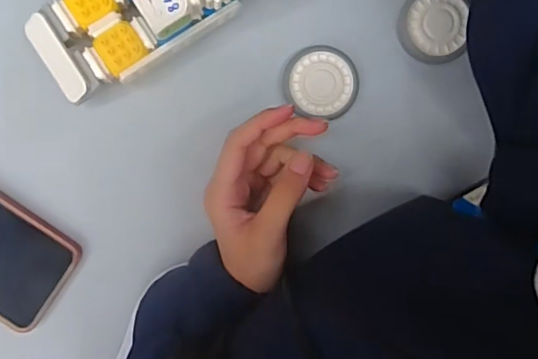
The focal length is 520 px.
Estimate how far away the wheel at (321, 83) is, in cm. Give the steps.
Opposite edges: (282, 83), (359, 83)
Physical span ~ 6.1 cm
Apparent span = 359 - 282 = 77 px
Distance from the camera = focal length * physical span / apparent span = 520 * 6.1 / 77 = 41.2 cm
